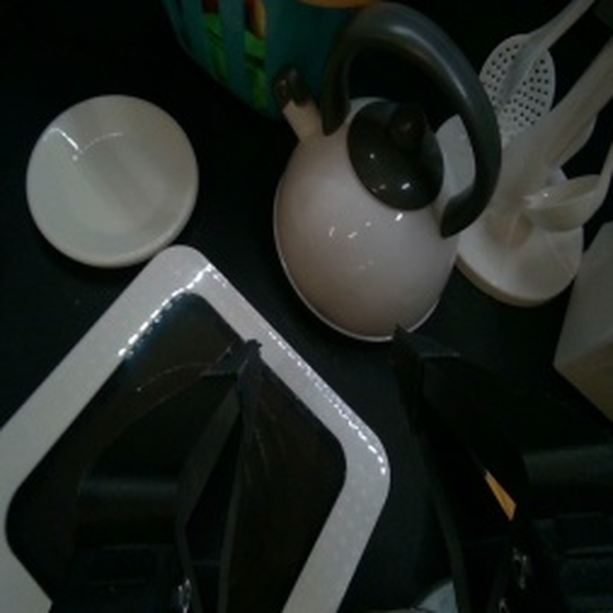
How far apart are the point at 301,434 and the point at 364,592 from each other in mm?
77

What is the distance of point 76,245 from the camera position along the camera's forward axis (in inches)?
9.02

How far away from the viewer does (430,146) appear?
0.206m

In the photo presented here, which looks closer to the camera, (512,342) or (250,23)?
(250,23)

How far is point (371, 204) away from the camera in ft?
0.677

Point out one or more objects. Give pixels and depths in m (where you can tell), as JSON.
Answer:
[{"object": "dark glass plate", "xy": [180, 447]}, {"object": "small white round saucer", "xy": [112, 175], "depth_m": 0.254}, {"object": "grey handle", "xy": [473, 115], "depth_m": 0.170}]

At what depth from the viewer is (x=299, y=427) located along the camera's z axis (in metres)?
0.193

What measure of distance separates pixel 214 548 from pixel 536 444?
0.081 metres

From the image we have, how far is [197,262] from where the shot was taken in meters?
0.214

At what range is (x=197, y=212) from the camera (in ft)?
0.856

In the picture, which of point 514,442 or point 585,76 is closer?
point 514,442

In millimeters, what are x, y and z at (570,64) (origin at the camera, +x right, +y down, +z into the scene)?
(273, -188, 394)

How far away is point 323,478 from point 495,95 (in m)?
0.250

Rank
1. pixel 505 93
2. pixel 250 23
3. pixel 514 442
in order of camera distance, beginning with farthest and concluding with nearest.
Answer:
pixel 505 93 > pixel 250 23 > pixel 514 442

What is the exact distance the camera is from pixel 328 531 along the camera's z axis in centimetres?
17.8

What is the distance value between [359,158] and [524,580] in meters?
0.169

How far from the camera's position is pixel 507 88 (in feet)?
0.856

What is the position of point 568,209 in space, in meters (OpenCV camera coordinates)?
(0.166, -0.046, 0.240)
